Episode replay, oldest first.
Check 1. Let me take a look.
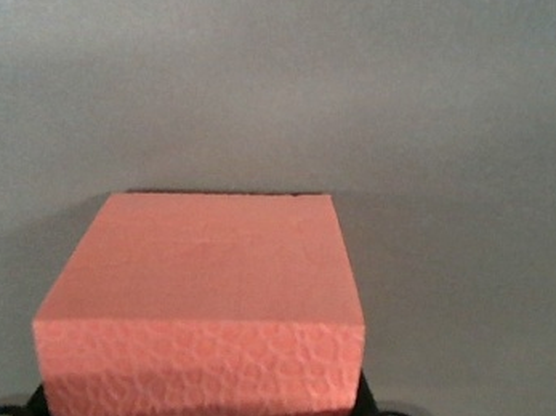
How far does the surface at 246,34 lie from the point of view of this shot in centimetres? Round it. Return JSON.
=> {"value_cm": 16}
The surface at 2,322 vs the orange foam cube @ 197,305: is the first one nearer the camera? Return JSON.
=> {"value": false}
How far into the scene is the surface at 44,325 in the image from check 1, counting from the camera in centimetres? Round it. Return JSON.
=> {"value_cm": 11}
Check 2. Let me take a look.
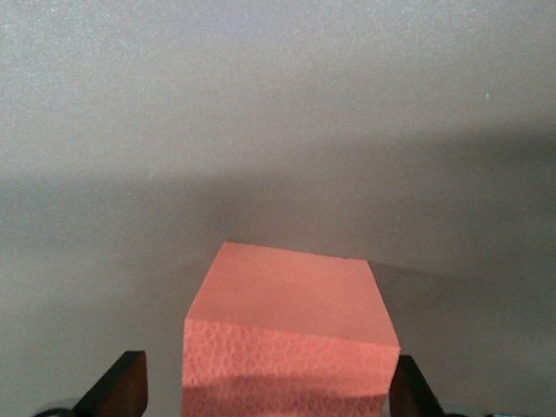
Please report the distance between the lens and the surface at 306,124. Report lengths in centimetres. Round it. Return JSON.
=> {"value_cm": 16}
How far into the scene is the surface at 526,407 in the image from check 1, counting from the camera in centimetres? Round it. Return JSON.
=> {"value_cm": 20}
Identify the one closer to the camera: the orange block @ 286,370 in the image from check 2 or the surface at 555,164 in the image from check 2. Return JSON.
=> {"value": "orange block @ 286,370 in the image from check 2"}
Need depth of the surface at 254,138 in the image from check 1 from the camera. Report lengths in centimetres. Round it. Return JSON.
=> {"value_cm": 17}
